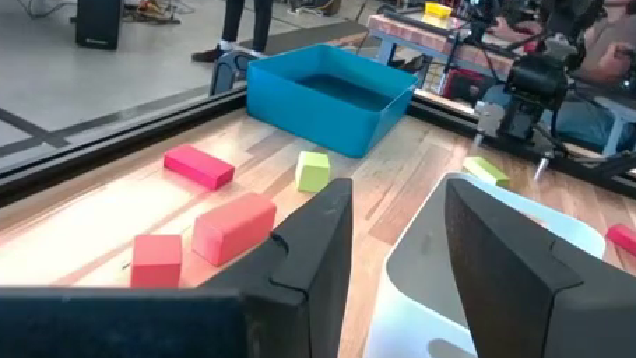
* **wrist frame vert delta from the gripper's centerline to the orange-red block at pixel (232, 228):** down 13.4 centimetres
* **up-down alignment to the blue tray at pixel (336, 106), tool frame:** down 11.2 centimetres
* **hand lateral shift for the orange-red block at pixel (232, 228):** left 11.0 centimetres
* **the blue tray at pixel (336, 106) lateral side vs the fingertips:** left
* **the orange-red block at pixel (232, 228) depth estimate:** 33.8 centimetres
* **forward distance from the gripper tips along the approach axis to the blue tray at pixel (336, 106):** 42.3 centimetres
